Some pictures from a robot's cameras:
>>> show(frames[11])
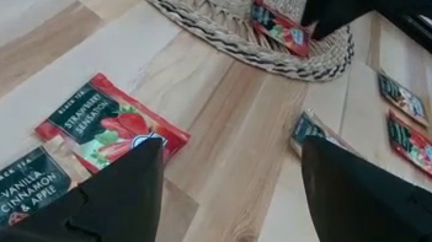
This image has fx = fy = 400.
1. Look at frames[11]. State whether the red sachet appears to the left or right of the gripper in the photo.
left
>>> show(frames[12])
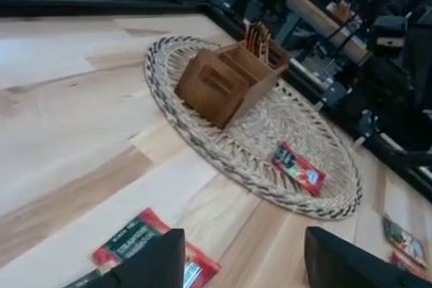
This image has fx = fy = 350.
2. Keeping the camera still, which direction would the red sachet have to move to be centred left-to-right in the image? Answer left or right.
left
